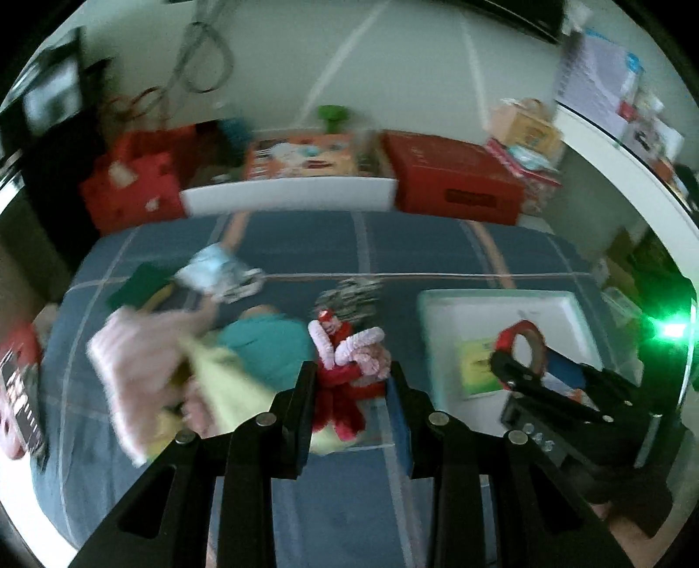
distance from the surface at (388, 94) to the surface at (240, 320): 68.2 centimetres
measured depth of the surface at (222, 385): 17.1 centimetres
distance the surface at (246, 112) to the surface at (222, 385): 69.7 centimetres
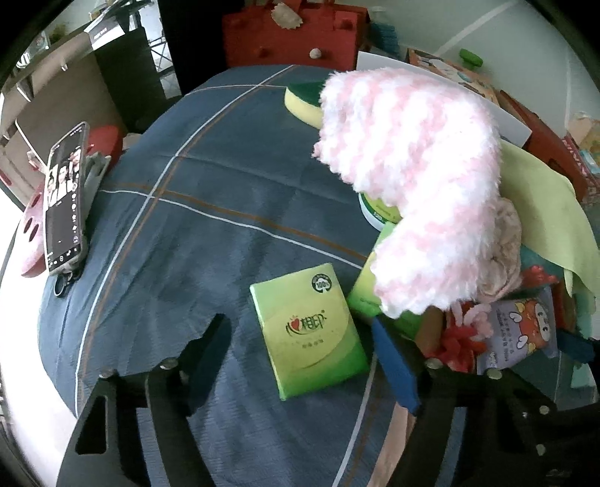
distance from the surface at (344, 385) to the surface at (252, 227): 11.7 centimetres
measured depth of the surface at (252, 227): 15.5 centimetres
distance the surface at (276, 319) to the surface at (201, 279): 6.2 centimetres
